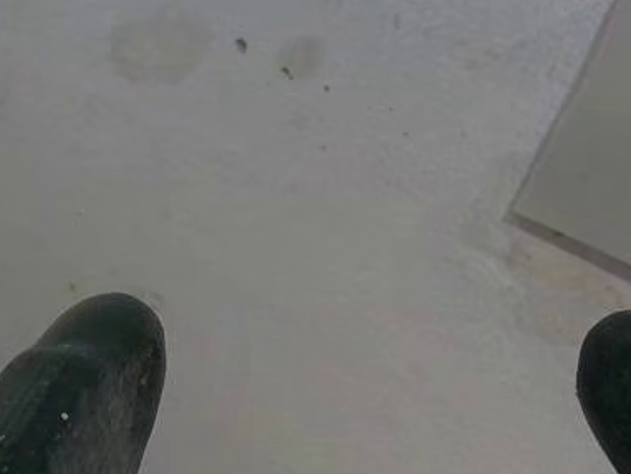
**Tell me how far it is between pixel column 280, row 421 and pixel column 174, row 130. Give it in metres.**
Just about 0.195 m.

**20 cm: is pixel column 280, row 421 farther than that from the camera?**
Yes.

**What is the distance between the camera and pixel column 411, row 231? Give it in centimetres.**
It's roughly 36.4 cm from the lens.

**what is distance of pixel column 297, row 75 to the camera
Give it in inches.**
That's 14.9 in.

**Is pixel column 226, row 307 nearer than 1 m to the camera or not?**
Yes.

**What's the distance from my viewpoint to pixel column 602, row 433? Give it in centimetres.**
The depth is 9.6 cm.

